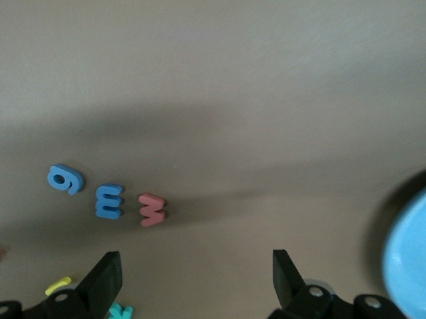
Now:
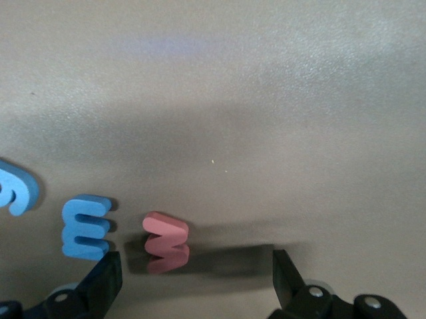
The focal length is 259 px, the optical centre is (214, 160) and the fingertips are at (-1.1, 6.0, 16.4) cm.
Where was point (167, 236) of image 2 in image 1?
[151, 206]
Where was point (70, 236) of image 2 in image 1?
[100, 206]
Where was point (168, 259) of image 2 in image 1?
[153, 218]
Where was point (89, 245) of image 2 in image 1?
[110, 211]
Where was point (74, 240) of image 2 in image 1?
[102, 208]
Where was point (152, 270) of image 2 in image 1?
[144, 224]
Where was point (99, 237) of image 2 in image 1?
[115, 206]
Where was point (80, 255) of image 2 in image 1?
[106, 216]
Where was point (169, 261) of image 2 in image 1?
[153, 219]
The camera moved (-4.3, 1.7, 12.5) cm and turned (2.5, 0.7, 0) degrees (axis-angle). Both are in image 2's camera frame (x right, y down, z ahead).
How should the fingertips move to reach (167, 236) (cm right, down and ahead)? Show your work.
Match in image 1: (151, 206)
Lens distortion: small
Without the rotation = (151, 206) rotated by (-2.5, -0.7, 0) degrees = (147, 218)
Parallax in x = 147 - 167 = -20 px
Pixels from centre = 147 - 214 = -67 px
Depth = (focal length * move right - pixels from centre * move ahead) / parallax = (259 * (-4.3) - (-67) * 12.5) / (-20) = (-1113.7 - (-837.5)) / (-20) = -276.2 / (-20) = 13.8 cm
Right of the camera = (x - centre x) * depth / focal length = (167 - 214) * 13.8 / 259 = -2.5 cm
Down from the camera = (y - centre y) * depth / focal length = (236 - 160) * 13.8 / 259 = 4.0 cm
Offset = (right, down, depth) - fingertips = (-2.5, 4.0, 13.8) - (-1.1, 6.0, 16.4) = (-1.4, -2.0, -2.6) cm
Would closing now pinch that exact spot? no
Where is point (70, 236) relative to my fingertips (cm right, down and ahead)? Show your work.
Match in image 1: (100, 206)
Lens distortion: small
Without the rotation = (100, 206) rotated by (-2.5, -0.7, 0) degrees = (95, 218)
Parallax in x = 95 - 70 = 25 px
Pixels from centre = 95 - 214 = -119 px
Depth = (focal length * move right - pixels from centre * move ahead) / parallax = (259 * (-4.3) - (-119) * 12.5) / 25 = (-1113.7 - (-1487.5)) / 25 = 373.8 / 25 = 15.0 cm
Right of the camera = (x - centre x) * depth / focal length = (70 - 214) * 15.0 / 259 = -8.3 cm
Down from the camera = (y - centre y) * depth / focal length = (236 - 160) * 15.0 / 259 = 4.4 cm
Offset = (right, down, depth) - fingertips = (-8.3, 4.4, 15.0) - (-1.1, 6.0, 16.4) = (-7.2, -1.6, -1.4) cm
Would closing now pinch that exact spot? no
